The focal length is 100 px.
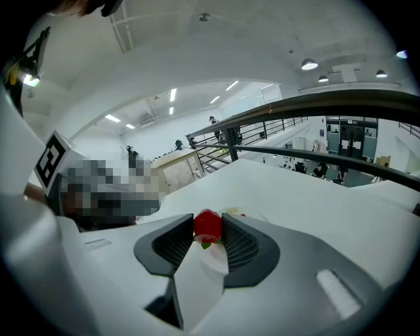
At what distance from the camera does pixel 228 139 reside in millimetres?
811

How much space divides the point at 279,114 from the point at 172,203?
0.590m

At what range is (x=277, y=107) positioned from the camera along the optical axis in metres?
0.331

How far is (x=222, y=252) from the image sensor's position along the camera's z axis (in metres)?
0.154

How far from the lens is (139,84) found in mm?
1426

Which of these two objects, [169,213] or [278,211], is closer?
[278,211]

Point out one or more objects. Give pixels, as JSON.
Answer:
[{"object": "plate", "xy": [248, 215]}]

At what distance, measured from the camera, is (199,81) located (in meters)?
1.943

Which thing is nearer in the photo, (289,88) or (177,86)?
(177,86)

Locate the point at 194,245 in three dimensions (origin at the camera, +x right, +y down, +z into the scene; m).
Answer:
(-0.034, 0.186, 0.194)

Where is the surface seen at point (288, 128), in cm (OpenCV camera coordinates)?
(382.6, -181.3, 385.5)

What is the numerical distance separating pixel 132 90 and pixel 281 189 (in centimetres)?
265.9

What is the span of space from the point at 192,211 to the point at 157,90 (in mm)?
2439

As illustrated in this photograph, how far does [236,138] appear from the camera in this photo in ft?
9.121

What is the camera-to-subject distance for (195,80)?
73.98 inches

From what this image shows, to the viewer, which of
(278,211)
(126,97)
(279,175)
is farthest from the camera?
(126,97)

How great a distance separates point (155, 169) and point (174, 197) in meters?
1.077

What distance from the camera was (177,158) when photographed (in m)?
1.411
